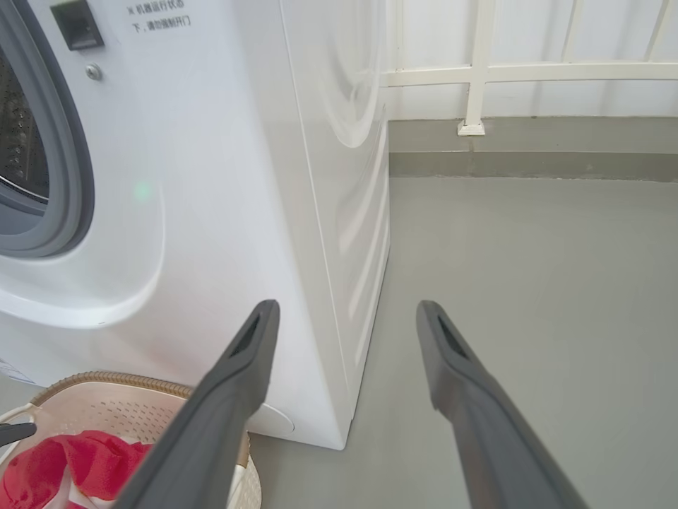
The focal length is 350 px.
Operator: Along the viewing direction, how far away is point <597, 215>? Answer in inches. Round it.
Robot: 28 inches
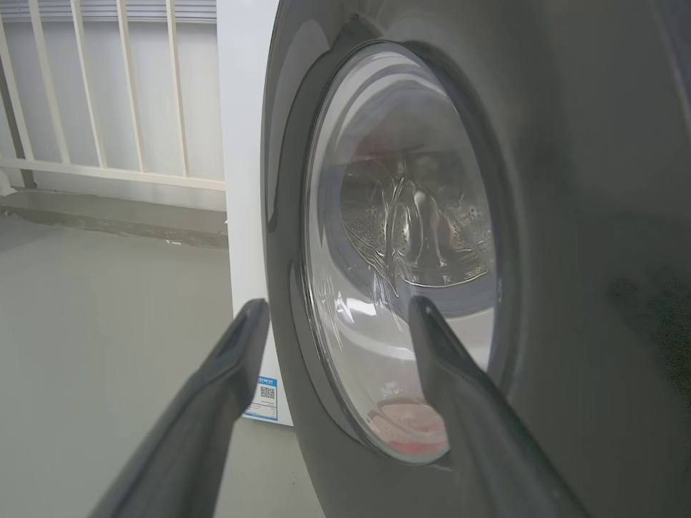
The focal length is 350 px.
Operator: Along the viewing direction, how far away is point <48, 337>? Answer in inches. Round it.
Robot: 31 inches
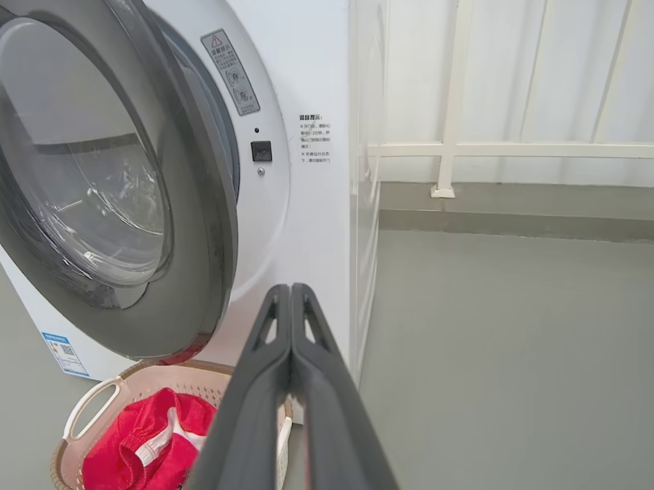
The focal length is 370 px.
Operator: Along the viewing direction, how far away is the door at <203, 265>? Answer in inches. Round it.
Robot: 12 inches
